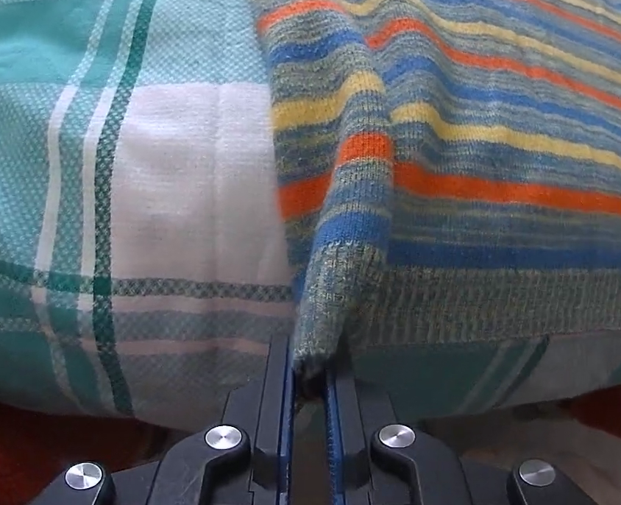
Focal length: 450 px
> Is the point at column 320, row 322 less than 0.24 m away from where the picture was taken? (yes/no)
yes
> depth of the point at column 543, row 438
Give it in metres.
0.587 m
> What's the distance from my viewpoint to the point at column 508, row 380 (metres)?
0.189 m
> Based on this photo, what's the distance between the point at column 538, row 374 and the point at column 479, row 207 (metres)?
0.097 m
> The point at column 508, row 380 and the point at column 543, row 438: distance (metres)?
0.529 m
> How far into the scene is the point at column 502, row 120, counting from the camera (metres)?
0.171 m
